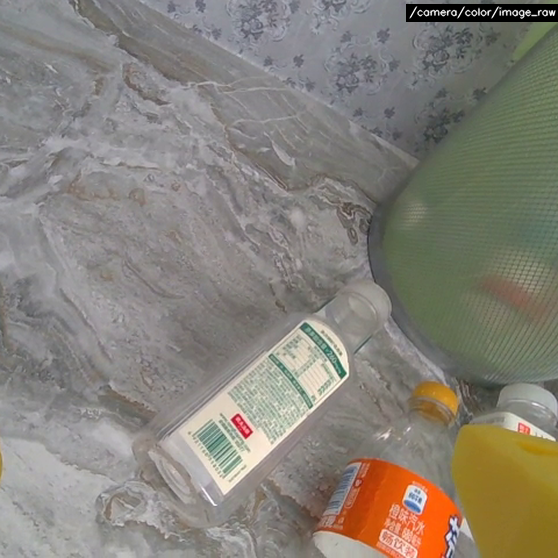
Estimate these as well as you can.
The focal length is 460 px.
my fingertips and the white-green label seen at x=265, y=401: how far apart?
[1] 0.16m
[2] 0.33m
1

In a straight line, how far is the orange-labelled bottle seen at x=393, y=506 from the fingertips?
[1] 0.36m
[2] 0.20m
2

